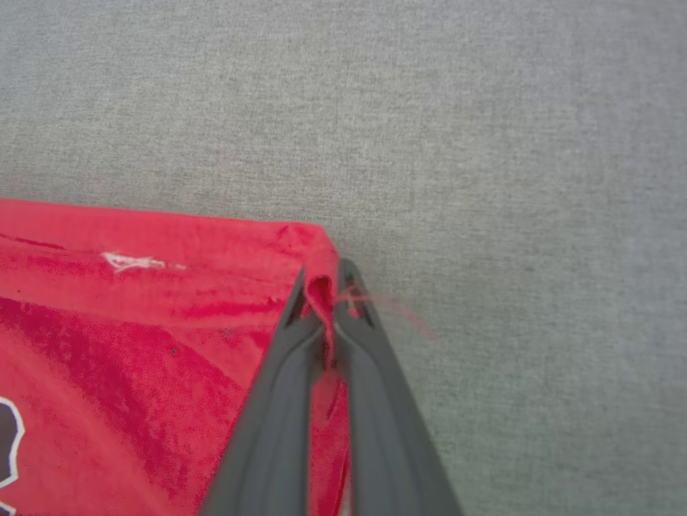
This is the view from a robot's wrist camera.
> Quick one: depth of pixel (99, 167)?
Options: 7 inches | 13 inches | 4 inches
7 inches
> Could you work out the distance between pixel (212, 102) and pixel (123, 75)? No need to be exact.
2 inches
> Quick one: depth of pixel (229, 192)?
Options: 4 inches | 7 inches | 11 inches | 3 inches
7 inches
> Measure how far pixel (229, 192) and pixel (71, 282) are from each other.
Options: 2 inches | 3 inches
3 inches
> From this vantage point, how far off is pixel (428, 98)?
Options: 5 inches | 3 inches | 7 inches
7 inches
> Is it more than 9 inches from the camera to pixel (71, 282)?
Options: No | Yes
No
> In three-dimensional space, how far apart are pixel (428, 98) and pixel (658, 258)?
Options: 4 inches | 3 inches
4 inches
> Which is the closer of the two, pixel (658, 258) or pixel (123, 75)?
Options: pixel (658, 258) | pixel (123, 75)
pixel (658, 258)
